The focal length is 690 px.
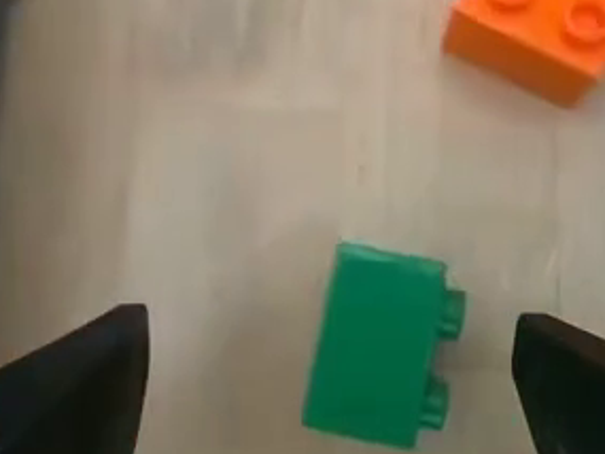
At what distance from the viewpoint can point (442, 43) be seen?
0.504ft

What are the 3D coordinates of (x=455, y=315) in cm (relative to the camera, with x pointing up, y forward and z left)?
(-1.6, 12.3, -2.7)

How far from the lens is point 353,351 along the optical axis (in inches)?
4.59

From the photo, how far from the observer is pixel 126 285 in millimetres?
152

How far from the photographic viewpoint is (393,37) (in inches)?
6.16

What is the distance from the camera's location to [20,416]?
6.8 centimetres

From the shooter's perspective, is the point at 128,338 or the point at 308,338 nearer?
the point at 128,338

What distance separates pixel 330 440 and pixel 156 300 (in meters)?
0.05

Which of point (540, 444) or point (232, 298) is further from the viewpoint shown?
point (232, 298)

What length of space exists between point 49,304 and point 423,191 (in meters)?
0.09

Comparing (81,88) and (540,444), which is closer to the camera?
(540,444)

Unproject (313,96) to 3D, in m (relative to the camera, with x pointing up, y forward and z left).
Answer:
(0.030, 0.156, -0.002)

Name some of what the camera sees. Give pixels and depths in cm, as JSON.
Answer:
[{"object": "small green studded plastic brick", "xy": [383, 346], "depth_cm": 11.6}, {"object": "pale wooden tabletop", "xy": [211, 92], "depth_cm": 15.7}]

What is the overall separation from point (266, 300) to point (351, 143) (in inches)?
1.55

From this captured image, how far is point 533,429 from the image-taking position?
0.11 metres

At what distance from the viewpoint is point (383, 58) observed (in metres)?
0.16

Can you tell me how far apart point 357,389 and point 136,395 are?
38mm

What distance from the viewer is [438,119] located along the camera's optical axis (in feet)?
0.50
